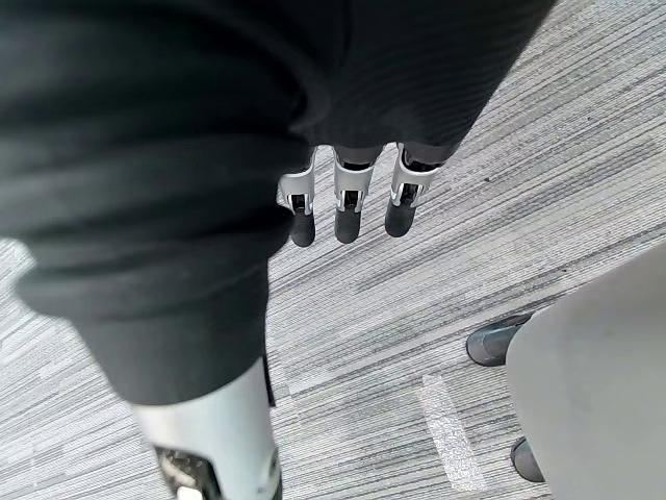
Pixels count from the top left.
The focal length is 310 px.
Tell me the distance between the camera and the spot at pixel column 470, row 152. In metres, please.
0.576
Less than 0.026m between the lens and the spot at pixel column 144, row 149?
No.
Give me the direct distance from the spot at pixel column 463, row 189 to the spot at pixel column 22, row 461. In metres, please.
1.429
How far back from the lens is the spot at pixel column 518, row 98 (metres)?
0.560
